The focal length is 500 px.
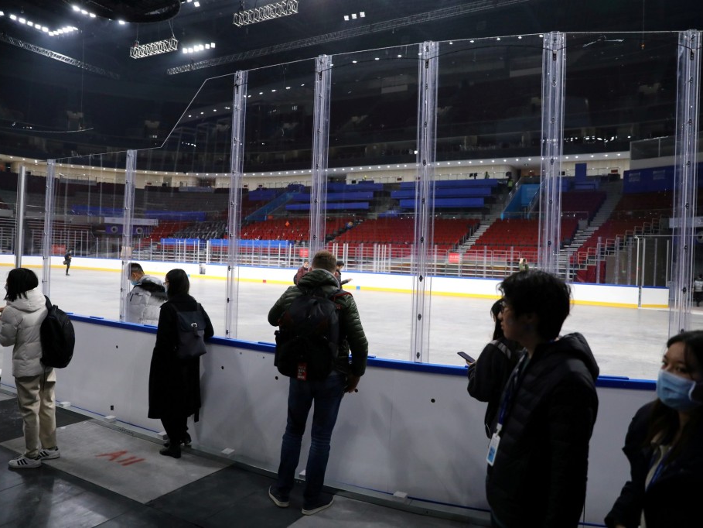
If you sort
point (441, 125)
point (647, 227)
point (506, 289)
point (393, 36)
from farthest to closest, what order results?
point (393, 36) > point (647, 227) > point (441, 125) > point (506, 289)

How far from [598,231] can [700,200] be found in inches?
79.9

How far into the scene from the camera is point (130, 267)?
4682 millimetres

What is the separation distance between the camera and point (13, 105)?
23.7m

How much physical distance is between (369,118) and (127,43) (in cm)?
1616

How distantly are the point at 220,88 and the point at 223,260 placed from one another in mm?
1489

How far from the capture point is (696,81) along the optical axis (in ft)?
9.71

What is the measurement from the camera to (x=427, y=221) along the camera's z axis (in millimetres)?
3304

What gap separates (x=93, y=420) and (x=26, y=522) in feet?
5.34

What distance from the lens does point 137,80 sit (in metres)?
21.8

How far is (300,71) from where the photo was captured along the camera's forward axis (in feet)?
12.8

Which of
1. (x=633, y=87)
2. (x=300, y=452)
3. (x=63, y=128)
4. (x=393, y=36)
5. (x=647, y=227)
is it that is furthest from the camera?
(x=63, y=128)

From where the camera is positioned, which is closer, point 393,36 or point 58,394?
point 58,394

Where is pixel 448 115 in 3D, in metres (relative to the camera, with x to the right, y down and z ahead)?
(0.87, -1.33, 4.52)

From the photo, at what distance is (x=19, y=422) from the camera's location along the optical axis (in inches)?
151

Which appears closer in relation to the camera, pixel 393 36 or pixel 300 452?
pixel 300 452

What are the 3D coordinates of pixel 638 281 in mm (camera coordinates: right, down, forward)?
(3077, 186, 5336)

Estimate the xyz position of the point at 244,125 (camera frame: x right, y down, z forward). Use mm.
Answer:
(-843, -1090, 3965)

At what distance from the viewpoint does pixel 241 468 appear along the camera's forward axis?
10.2 feet

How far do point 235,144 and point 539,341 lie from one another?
322 centimetres

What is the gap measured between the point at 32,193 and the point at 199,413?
3760 mm

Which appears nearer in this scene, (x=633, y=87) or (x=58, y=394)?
(x=58, y=394)

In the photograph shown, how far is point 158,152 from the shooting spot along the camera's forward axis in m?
5.06
